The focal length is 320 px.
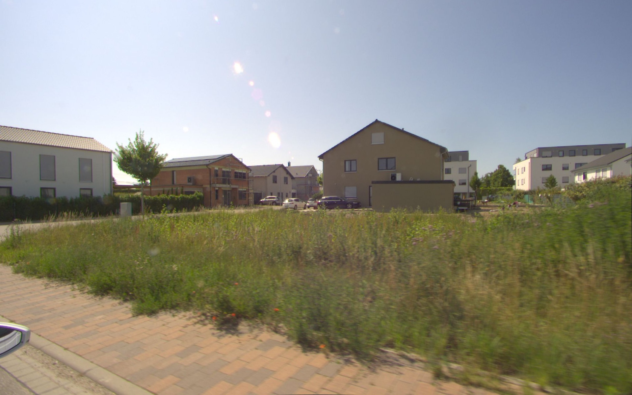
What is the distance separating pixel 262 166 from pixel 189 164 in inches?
755

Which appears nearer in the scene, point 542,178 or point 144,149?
point 144,149

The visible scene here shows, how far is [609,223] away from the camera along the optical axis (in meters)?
4.48

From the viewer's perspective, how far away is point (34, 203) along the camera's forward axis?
2480 cm

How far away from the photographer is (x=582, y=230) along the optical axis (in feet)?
15.9

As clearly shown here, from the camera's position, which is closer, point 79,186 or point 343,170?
point 79,186

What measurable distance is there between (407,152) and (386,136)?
9.49 ft

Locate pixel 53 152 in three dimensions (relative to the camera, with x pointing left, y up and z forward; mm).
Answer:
(22797, 4220, 28044)

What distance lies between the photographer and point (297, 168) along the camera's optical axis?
79767 millimetres

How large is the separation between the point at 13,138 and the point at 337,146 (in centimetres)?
2906

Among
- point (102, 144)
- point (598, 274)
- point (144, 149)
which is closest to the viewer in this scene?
point (598, 274)

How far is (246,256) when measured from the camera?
6.75 m

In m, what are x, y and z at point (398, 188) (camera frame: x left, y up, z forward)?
(-7.33, 1.25, 28.75)

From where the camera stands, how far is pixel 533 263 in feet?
15.5

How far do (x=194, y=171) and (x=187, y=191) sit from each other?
167 inches

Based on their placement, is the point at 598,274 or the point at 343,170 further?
the point at 343,170

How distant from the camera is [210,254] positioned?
698 centimetres

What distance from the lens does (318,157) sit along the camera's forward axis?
37.8 metres

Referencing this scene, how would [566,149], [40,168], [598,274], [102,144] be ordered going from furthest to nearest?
[566,149]
[102,144]
[40,168]
[598,274]

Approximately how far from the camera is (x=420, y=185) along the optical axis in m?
27.9

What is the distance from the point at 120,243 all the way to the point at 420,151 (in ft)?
100

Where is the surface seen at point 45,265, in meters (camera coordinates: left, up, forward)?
(5.86, -1.28, 6.99)

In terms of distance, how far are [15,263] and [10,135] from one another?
1043 inches
